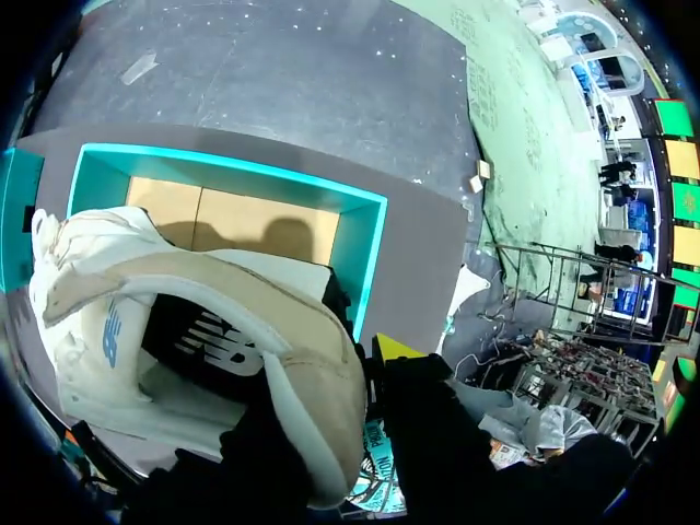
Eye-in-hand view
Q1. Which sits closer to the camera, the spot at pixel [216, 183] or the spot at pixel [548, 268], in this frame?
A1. I'd say the spot at pixel [216, 183].

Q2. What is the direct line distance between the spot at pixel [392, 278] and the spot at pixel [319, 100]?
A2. roughly 108 cm

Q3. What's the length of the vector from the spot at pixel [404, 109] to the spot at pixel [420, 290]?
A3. They're about 123 cm apart.

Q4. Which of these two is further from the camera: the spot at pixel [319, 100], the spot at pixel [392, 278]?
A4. The more distant is the spot at pixel [319, 100].

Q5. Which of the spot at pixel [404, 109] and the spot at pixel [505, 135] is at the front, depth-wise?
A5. The spot at pixel [404, 109] is nearer the lens.

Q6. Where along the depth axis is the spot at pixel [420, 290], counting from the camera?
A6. Roughly 42 cm.

